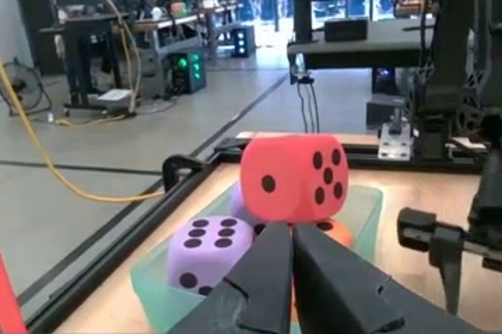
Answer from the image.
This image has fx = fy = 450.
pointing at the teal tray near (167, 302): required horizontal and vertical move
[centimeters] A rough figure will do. The end effector points straight at the teal tray near (167, 302) after shifting 8 cm left and 20 cm down.
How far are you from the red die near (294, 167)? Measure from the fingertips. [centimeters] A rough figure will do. Distance from the claw tips to the red die near (294, 167) is estimated at 29 cm.
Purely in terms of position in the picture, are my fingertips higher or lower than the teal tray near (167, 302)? The fingertips are higher in the picture.
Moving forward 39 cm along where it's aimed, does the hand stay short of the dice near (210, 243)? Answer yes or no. no
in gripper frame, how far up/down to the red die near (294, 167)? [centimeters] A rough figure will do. The TCP, moving up or down in the gripper frame to center on the red die near (294, 167), needs to go 9 cm down.
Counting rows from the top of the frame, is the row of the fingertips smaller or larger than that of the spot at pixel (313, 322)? The row number is smaller for the fingertips.
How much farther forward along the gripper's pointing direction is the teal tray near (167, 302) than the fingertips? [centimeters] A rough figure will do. The remaining forward travel before the fingers are even with the teal tray near (167, 302) is 23 cm.
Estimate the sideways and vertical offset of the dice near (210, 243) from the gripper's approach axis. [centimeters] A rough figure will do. The alignment correction needed for the dice near (210, 243) in gripper coordinates is 4 cm left and 16 cm down.
